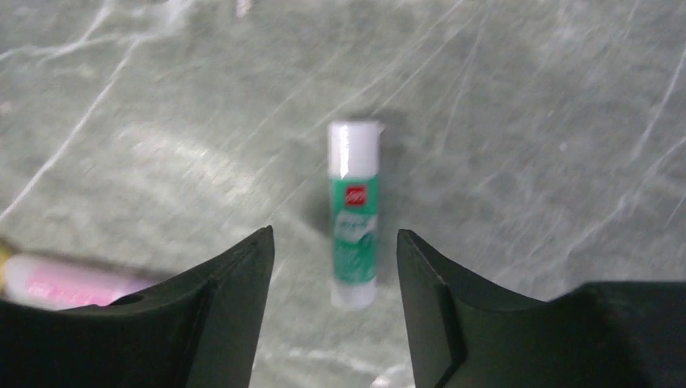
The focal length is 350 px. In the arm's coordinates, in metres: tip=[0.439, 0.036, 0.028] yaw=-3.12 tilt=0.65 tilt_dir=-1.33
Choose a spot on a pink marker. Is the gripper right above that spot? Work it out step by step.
Pink marker: at (48, 283)
Going straight down, the gripper lands at: (335, 236)
Error right in the picture ≈ -0.160 m
Error up in the picture ≈ -0.038 m
Picture right, in the arm's axes = (cos(yaw), sin(yaw)) = (cos(-3.12), sin(-3.12)) = (-1.000, -0.022)
Picture up, in the arm's axes = (-sin(yaw), cos(yaw)) = (0.022, -1.000)
Move = error right · picture right + error up · picture up = -0.160 · (-1.000, -0.022) + (-0.038) · (0.022, -1.000) = (0.159, 0.042) m
Goal = tip + move = (0.439, 0.036) + (0.159, 0.042) = (0.598, 0.078) m
Length of the move = √(0.159² + 0.042²) = 0.164 m
Lined up (within 0.02 m)? 0.164 ≥ 0.02, so no
